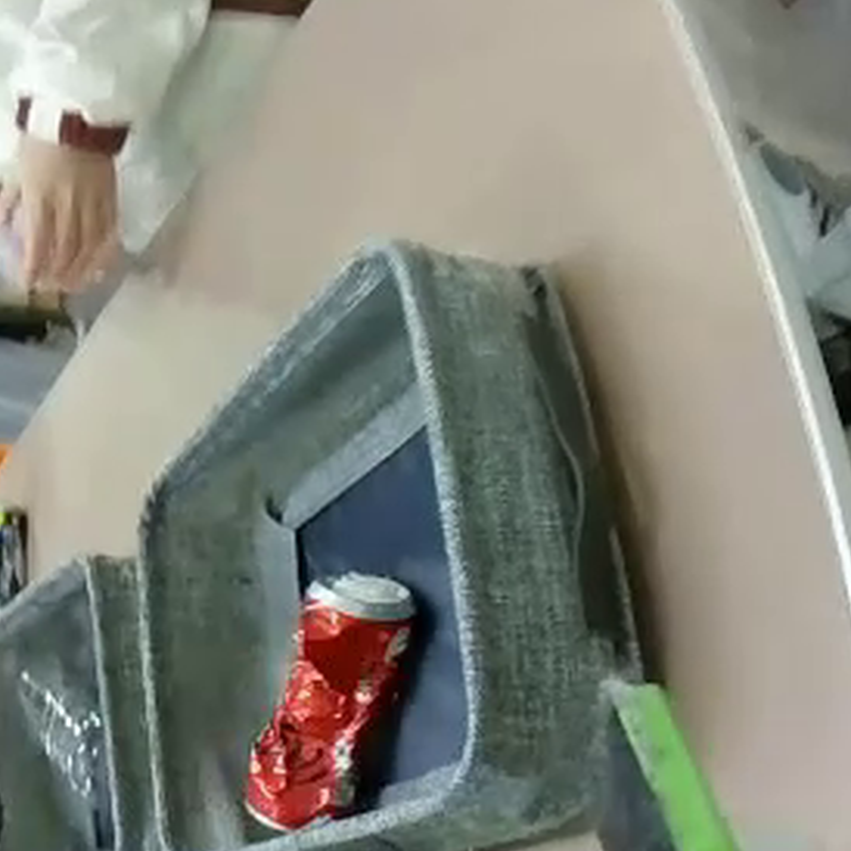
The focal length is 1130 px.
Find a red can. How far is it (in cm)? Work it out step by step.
Pixel: (355, 632)
Edges: (287, 688), (378, 720)
Apparent span = sqrt((378 - 287)^2 + (720 - 688)^2) = 96 px
Actual span: about 4.5 cm
Distance from the camera = focal length * actual span / apparent span = 1130 * 4.5 / 96 = 53.0 cm
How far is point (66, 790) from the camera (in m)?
0.906
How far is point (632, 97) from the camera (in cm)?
44.2
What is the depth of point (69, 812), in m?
0.896
